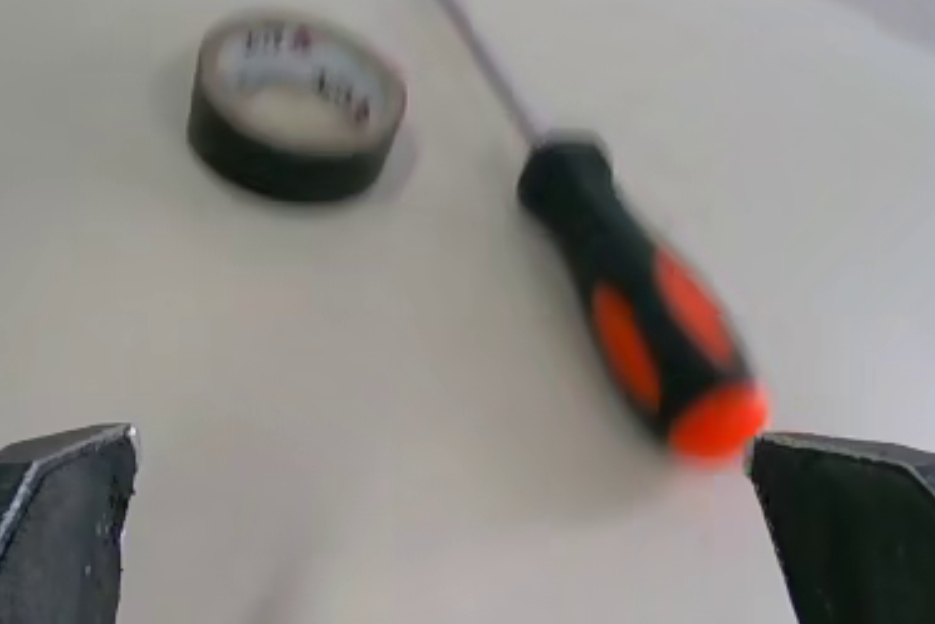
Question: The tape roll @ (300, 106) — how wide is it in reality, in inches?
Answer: 1.8 in

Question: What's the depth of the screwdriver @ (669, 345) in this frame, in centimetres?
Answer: 21.4 cm

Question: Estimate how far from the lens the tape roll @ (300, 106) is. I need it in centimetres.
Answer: 23.7 cm

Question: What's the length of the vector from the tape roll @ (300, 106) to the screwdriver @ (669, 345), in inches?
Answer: 4.1 in

